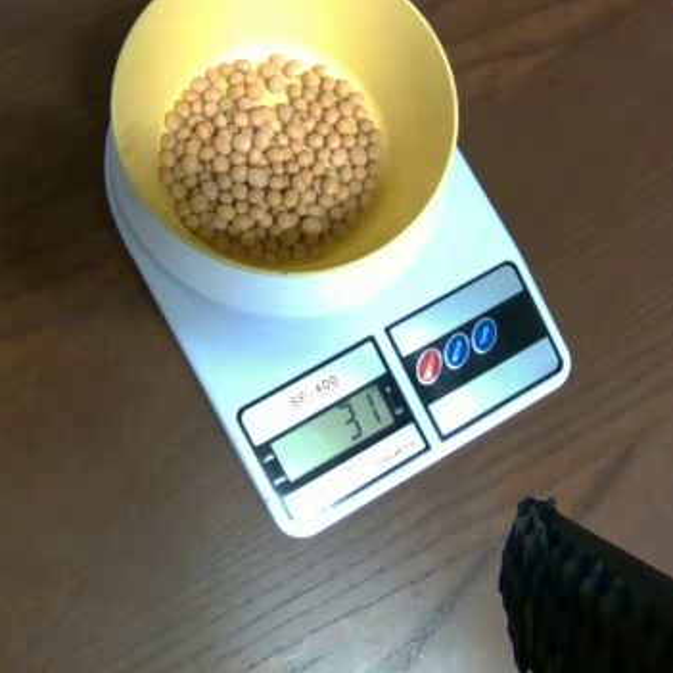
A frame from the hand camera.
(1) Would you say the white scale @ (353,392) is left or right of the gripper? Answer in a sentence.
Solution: The white scale @ (353,392) is positioned to the gripper's right.
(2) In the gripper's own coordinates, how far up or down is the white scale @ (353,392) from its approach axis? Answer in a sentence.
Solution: In gripper coordinates, the vertical correction needed to align with the white scale @ (353,392) is 6.8 cm down.
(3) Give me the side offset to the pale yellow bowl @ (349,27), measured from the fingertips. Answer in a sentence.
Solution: The sideways correction needed to align the end effector with the pale yellow bowl @ (349,27) is 4.0 cm right.
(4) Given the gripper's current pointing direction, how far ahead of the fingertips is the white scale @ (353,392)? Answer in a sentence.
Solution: The approach depth from the fingertips to the white scale @ (353,392) is about 15.4 cm.
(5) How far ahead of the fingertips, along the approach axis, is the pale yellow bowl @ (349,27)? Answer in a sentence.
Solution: The fingertips would come level with the pale yellow bowl @ (349,27) after a forward move of 19.4 cm.
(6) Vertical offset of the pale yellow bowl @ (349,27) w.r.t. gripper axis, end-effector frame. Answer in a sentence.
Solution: In the tool frame, the up-or-down offset from the tool line to the pale yellow bowl @ (349,27) is 7.1 cm up.
